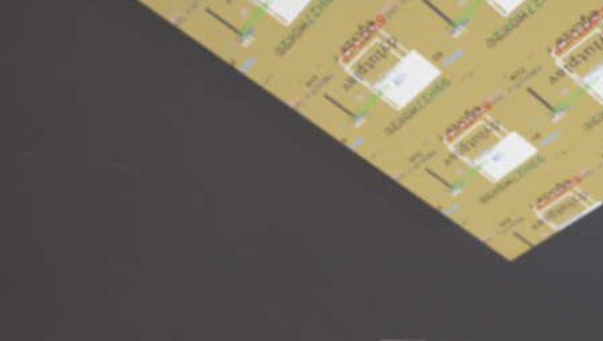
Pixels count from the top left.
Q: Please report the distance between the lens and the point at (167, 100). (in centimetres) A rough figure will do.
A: ~27 centimetres.
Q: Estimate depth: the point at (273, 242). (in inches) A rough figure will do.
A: ~13 inches.
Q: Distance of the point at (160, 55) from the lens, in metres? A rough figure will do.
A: ~0.26 metres.
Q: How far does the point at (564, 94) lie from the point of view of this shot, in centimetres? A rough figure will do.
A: ~22 centimetres.
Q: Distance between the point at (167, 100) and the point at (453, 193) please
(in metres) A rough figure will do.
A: ~0.13 metres.
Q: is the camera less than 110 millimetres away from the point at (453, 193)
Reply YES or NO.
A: NO.
